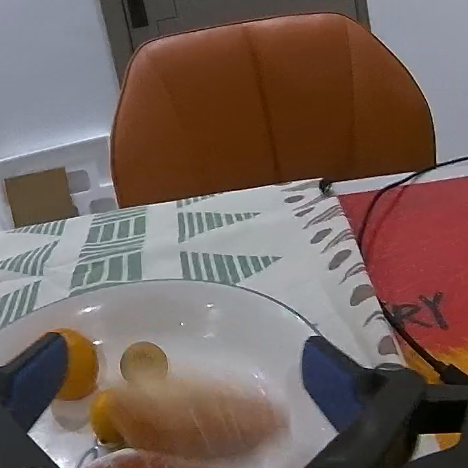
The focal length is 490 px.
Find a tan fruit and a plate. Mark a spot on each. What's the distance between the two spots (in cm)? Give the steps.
Tan fruit: at (144, 360), depth ≈ 23.8 cm
Plate: at (234, 310), depth ≈ 24.8 cm
Difference in the image plane ≈ 5.2 cm
Depth difference = 24.8 - 23.8 = 1.0 cm
Straight-line distance = sqrt(difference in the image plane^2 + depth difference^2) = sqrt(5.2^2 + 1.0^2) = 5.3 cm
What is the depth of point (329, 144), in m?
0.703
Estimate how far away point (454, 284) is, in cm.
28.3
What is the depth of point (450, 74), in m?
1.038
